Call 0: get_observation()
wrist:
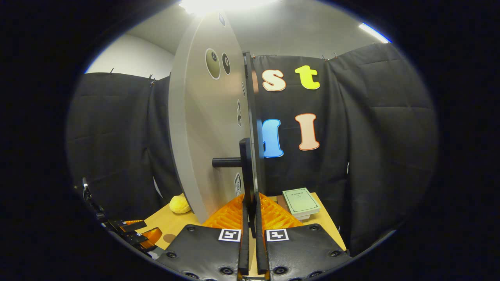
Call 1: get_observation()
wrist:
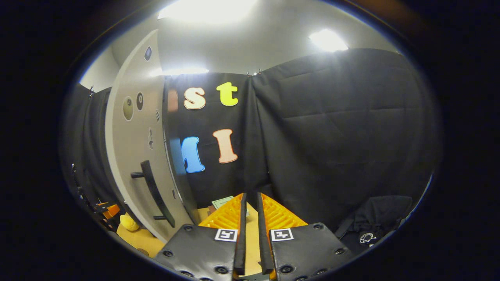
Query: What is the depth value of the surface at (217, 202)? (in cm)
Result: Around 75.5 centimetres.
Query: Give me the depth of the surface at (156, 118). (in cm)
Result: Around 30.0 centimetres.
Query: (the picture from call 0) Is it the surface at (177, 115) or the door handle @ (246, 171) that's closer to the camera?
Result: The surface at (177, 115).
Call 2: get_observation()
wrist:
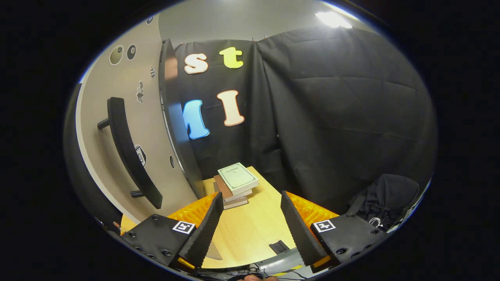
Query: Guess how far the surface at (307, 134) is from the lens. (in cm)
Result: Around 77.2 centimetres.
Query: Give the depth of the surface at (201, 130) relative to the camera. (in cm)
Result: Around 83.0 centimetres.
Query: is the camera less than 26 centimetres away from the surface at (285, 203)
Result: Yes.
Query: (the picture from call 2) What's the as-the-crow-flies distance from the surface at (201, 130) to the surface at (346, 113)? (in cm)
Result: Around 95.8 centimetres.
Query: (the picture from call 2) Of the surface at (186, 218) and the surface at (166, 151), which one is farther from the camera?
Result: The surface at (166, 151).
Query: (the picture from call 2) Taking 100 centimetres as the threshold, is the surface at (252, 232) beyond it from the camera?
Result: No.
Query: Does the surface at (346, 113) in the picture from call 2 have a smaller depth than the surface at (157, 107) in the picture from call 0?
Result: Yes.
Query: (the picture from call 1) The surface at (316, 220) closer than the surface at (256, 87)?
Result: Yes.
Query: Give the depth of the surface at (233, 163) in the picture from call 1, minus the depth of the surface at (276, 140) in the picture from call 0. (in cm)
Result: 15.5 centimetres.
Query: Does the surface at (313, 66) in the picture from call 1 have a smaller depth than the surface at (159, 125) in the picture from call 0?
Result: Yes.
